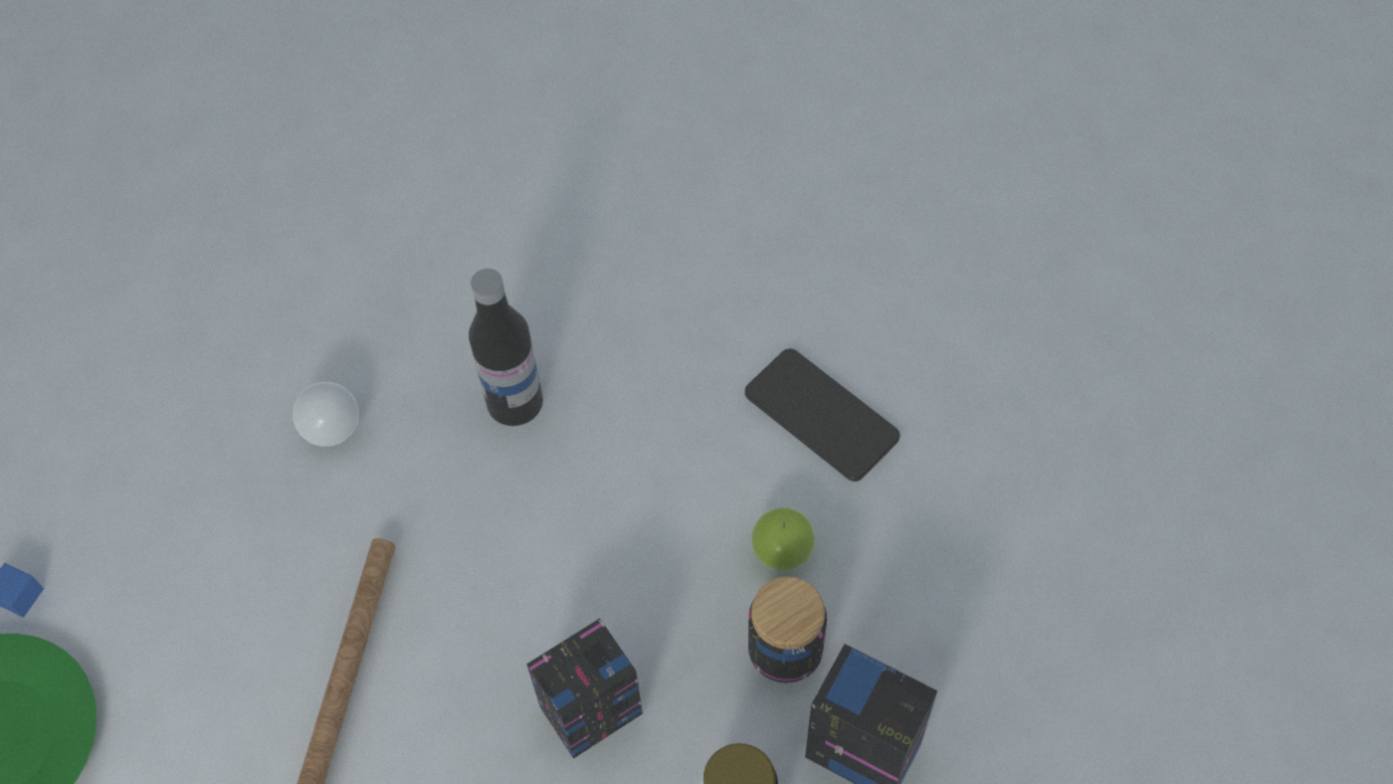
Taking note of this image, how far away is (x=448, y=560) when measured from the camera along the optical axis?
5.581 feet

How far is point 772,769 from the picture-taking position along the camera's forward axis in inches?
57.99

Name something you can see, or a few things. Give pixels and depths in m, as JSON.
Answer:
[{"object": "box", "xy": [586, 687], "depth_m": 1.506}, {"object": "phone", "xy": [822, 414], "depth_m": 1.764}]

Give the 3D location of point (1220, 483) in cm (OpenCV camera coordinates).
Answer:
(53.4, 9.3, 172.5)

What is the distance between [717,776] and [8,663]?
71.3 centimetres

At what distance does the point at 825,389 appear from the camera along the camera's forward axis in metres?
1.779

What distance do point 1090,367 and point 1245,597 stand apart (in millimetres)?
290

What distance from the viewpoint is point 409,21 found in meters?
2.051

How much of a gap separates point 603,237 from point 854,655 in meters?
0.622

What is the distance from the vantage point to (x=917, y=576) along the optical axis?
1682 mm

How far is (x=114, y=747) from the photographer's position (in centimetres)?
161.3

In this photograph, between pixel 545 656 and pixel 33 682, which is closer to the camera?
pixel 545 656

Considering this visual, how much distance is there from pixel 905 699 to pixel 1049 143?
30.05 inches

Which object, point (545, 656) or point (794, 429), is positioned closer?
point (545, 656)

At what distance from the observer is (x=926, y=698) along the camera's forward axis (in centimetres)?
146.1

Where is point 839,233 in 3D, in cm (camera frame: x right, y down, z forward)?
(15.9, -17.7, 188.6)

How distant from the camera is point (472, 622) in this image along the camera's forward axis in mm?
1668

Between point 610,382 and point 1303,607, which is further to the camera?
point 610,382
